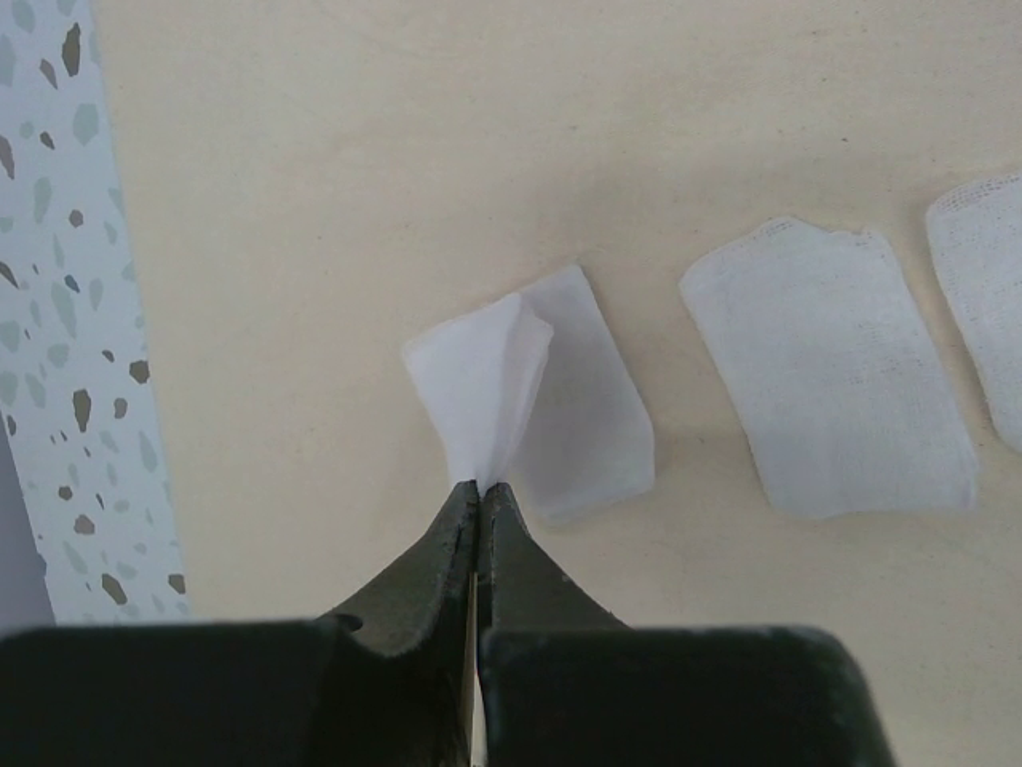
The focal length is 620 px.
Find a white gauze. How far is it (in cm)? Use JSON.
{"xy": [804, 310], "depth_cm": 14.9}
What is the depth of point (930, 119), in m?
0.131
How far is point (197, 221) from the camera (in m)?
0.238
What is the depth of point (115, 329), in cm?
28.2
